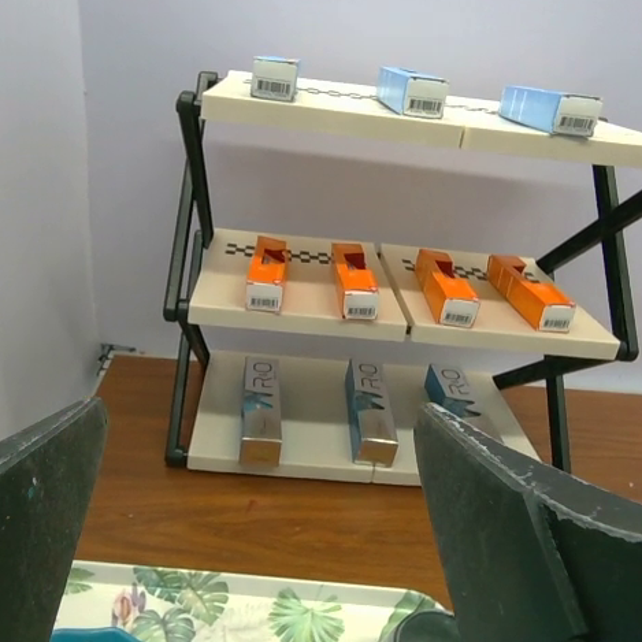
fingertip plane to the toothpaste box at x=274, y=73 (inches): 14.5
